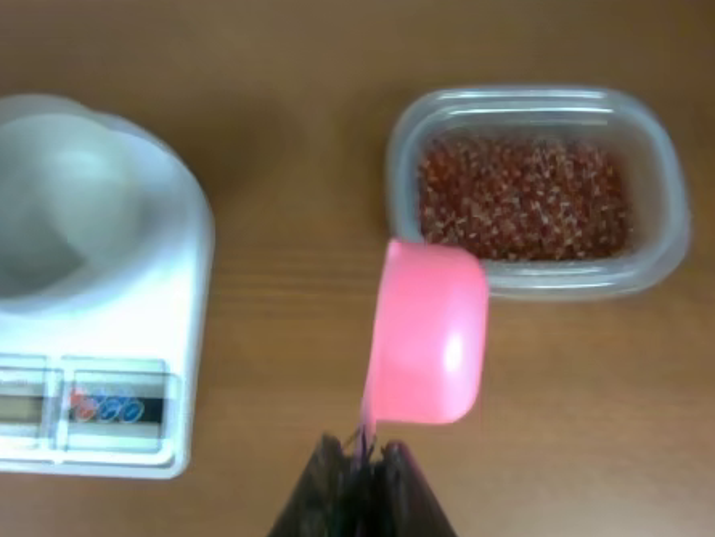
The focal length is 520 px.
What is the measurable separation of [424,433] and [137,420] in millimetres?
176

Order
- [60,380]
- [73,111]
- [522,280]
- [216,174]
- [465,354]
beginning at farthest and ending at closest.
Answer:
[216,174], [60,380], [73,111], [522,280], [465,354]

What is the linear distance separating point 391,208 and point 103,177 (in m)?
0.187

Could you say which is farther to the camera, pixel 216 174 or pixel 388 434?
pixel 216 174

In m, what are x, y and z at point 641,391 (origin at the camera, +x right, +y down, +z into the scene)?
(0.183, 0.079, 0.327)

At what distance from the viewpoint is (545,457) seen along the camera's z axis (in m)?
0.318

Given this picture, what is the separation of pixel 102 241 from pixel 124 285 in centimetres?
3.1

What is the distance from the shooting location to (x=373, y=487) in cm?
7.9

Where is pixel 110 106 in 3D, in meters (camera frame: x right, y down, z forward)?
(-0.189, -0.124, 0.403)

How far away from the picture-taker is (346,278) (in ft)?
1.168

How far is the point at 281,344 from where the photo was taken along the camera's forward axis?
0.345m

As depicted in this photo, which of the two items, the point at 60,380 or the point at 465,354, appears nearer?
the point at 465,354

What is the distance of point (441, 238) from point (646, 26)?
10.82 inches

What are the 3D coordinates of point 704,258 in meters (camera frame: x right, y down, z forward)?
(0.240, -0.007, 0.351)

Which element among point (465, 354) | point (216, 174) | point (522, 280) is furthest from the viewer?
point (216, 174)

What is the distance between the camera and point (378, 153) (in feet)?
1.259

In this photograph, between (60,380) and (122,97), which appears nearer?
(60,380)

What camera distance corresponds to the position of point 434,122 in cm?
31.2

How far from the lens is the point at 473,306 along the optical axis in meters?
0.107

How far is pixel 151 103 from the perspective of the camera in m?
0.403

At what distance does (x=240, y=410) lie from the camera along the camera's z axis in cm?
33.3

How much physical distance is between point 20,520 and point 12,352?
0.102 meters

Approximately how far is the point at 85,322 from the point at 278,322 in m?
0.119
